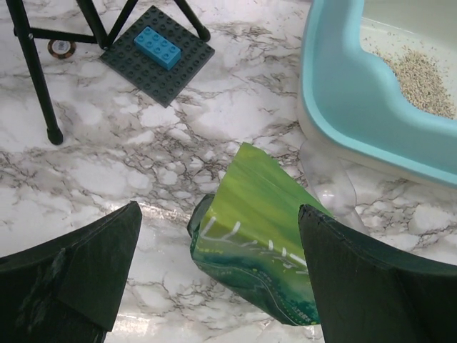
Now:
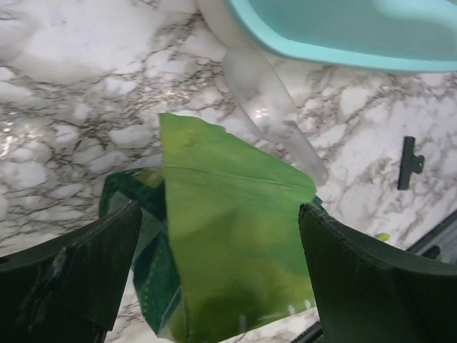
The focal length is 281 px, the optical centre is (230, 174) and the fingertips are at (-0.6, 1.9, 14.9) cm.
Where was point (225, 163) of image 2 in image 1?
[269, 176]
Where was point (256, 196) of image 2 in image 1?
[280, 198]
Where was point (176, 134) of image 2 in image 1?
[247, 151]
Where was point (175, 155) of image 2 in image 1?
[242, 157]
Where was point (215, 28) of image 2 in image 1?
[304, 131]
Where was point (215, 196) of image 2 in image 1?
[254, 183]
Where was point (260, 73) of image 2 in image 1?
[334, 169]
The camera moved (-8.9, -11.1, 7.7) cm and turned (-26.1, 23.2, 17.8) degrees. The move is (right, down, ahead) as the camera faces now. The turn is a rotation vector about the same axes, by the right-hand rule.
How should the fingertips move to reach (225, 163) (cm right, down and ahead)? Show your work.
Match in image 1: (269, 176)
Lens distortion: small
Corrected for the turn = (269, 176) rotated by (26.1, -23.2, -17.8) degrees = (127, 42)
Parallax in y = 42 - 163 = -121 px
Pixels from centre = 42 - 174 = -132 px
Depth = (focal length * move down - pixels from centre * move ahead) / parallax = (281 * (-11.1) - (-132) * 7.7) / (-121) = (-3119.1 - (-1016.4)) / (-121) = -2102.7 / (-121) = 17.4 cm
Right of the camera = (x - centre x) * depth / focal length = (225 - 230) * 17.4 / 281 = -0.3 cm
Down from the camera = (y - centre y) * depth / focal length = (163 - 174) * 17.4 / 281 = -0.7 cm
From the fingertips = (right, down, depth) - fingertips = (-0.3, -0.7, 17.4) - (-0.6, 1.9, 14.9) = (0.3, -2.6, 2.5) cm
Between the fingers? no
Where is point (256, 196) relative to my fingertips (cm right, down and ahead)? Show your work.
Match in image 1: (280, 198)
Lens distortion: small
Corrected for the turn = (280, 198) rotated by (26.1, -23.2, -17.8) degrees = (147, 65)
Parallax in y = 65 - 196 = -131 px
Pixels from centre = 65 - 174 = -109 px
Depth = (focal length * move down - pixels from centre * move ahead) / parallax = (281 * (-11.1) - (-109) * 7.7) / (-131) = (-3119.1 - (-839.3)) / (-131) = -2279.8 / (-131) = 17.4 cm
Right of the camera = (x - centre x) * depth / focal length = (256 - 230) * 17.4 / 281 = 1.6 cm
Down from the camera = (y - centre y) * depth / focal length = (196 - 174) * 17.4 / 281 = 1.4 cm
From the fingertips = (right, down, depth) - fingertips = (1.6, 1.4, 17.4) - (-0.6, 1.9, 14.9) = (2.2, -0.5, 2.5) cm
Between the fingers? no
